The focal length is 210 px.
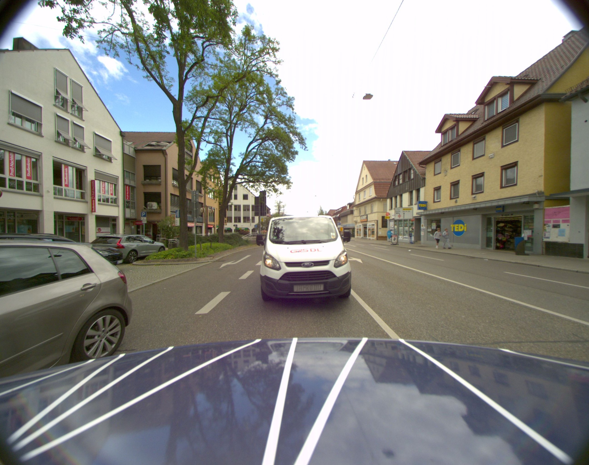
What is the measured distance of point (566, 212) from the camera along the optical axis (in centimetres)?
1052

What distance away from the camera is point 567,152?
11467 millimetres

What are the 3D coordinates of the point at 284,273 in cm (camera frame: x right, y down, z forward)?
(-21, 72, 380)

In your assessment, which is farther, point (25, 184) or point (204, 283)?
point (25, 184)

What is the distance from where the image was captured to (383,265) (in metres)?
9.35

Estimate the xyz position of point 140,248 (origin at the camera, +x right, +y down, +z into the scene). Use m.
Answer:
(-9.38, 0.85, 12.52)

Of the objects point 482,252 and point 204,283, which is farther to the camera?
point 482,252

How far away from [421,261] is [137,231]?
103ft

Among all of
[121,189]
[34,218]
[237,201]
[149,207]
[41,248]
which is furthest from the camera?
[237,201]

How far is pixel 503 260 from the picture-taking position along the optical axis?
10635 mm

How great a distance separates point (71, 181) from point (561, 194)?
33.2m

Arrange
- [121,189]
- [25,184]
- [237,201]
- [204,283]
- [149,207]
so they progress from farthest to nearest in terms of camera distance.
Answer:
[237,201] > [149,207] > [121,189] > [25,184] > [204,283]

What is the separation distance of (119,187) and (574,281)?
101 ft

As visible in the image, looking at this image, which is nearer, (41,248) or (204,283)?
(204,283)

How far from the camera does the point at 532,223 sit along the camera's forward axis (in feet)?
39.4

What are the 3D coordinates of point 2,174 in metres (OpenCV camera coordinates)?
(-20.96, -4.35, 14.79)

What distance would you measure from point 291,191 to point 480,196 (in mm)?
14977

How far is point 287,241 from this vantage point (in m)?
5.86

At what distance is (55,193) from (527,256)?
105 ft

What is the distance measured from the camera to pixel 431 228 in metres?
21.0

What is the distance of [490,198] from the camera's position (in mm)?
14673

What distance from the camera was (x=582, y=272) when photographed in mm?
7593

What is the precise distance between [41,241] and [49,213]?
11323 mm
